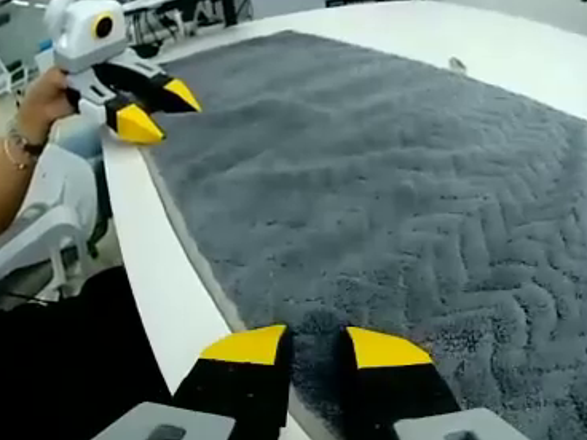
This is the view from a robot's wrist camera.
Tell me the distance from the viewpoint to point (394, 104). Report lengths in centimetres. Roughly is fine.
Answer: Point (394, 104) sits about 27 cm away.
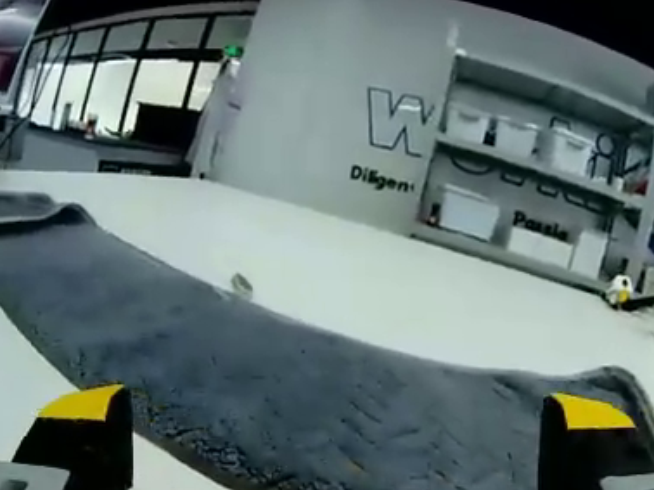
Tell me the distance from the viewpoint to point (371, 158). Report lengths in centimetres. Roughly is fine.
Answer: Point (371, 158) sits about 273 cm away.
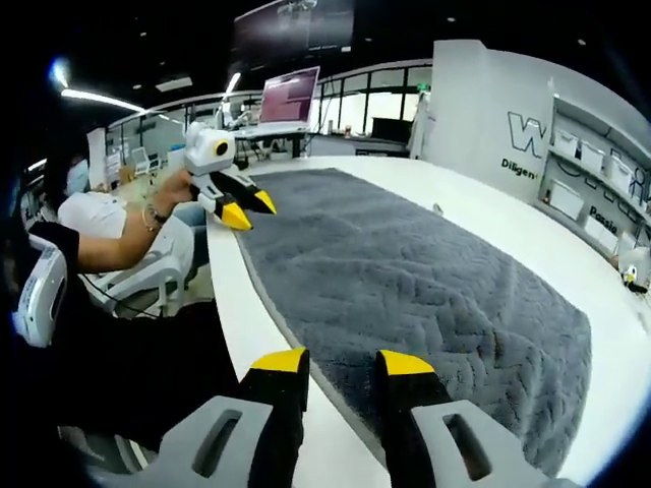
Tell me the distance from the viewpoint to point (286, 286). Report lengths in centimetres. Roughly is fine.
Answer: Point (286, 286) sits about 18 cm away.
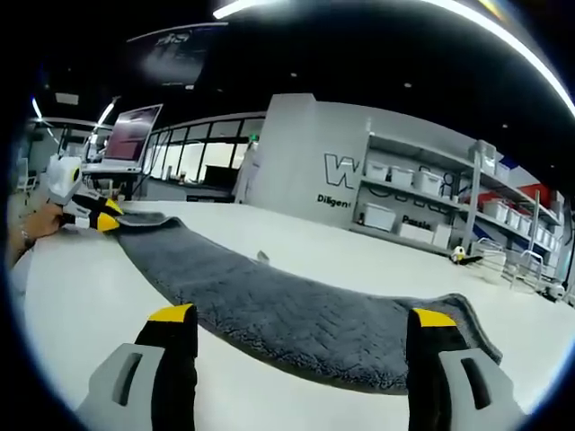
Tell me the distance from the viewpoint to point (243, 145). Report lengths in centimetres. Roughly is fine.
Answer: Point (243, 145) sits about 376 cm away.
